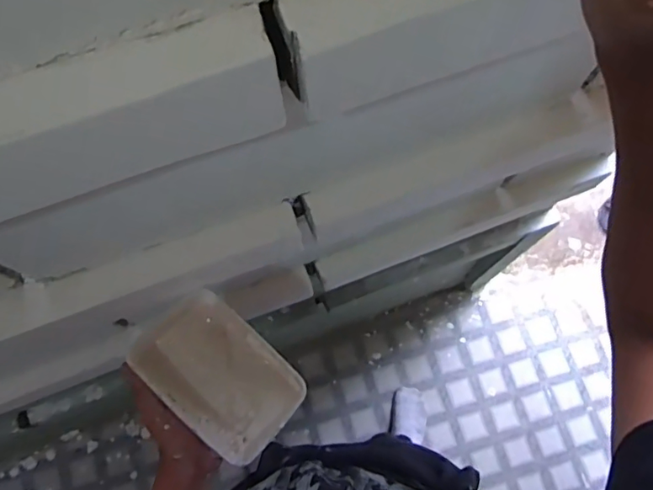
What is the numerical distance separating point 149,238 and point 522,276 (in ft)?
4.53

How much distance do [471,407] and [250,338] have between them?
1.12 m

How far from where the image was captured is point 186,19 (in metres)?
0.29

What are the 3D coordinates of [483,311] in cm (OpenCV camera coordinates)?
(47.4, 20.2, 161.5)

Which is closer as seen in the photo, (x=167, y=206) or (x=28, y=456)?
(x=167, y=206)

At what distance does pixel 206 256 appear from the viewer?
0.56 m

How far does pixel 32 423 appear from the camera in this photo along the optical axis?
1005mm

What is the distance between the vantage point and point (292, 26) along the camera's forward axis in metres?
0.30

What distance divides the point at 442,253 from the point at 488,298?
590 mm

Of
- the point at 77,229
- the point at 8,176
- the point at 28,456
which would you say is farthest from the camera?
the point at 28,456

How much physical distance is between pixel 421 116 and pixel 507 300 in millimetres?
1217

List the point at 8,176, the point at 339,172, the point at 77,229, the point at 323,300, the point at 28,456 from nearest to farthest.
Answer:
the point at 8,176, the point at 77,229, the point at 339,172, the point at 323,300, the point at 28,456

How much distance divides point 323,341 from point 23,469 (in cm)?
86.1

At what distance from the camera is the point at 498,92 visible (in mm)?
520

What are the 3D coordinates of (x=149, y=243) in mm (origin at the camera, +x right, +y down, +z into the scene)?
(-176, -1, 531)

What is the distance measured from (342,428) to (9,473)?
0.88 meters

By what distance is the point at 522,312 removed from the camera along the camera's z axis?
161.2 centimetres

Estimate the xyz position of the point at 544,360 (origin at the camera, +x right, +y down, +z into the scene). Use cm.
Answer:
(63.8, 33.8, 156.1)

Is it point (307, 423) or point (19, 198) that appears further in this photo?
point (307, 423)

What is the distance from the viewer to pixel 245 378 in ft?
1.89

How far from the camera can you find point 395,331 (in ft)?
5.22

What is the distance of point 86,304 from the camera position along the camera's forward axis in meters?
0.52

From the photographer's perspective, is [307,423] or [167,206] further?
[307,423]
